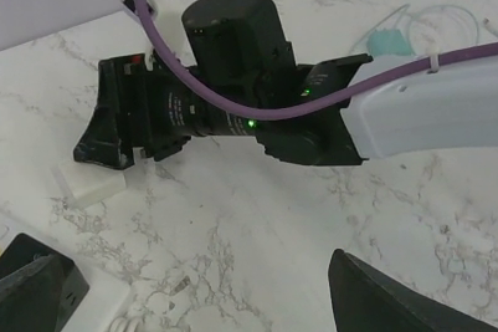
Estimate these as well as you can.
For someone facing the lens head-on, which arm, right or left, could reach the black cube socket located at 25,249 without crossing their body?
right

Laying a cloth over one half of the frame, left or right, which half leaves the black cube socket located at 25,249 uncovered?
right

